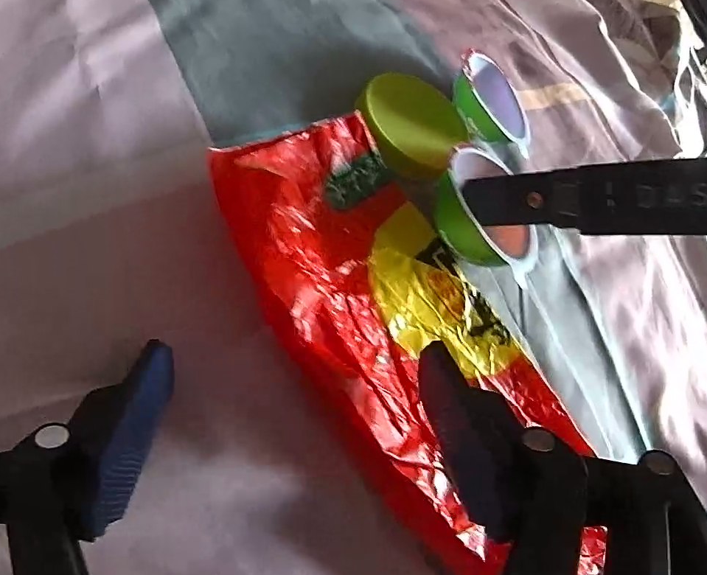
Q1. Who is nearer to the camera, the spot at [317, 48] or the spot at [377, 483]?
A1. The spot at [377, 483]

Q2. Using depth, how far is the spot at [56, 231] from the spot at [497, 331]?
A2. 15.4 cm

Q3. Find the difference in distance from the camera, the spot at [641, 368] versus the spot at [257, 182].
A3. 9.0 cm

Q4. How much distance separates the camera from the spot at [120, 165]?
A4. 13.4 cm

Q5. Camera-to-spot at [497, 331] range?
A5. 16.1 cm

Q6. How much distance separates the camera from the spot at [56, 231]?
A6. 11.7 cm

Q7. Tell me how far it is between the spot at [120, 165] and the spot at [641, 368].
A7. 27.2 cm

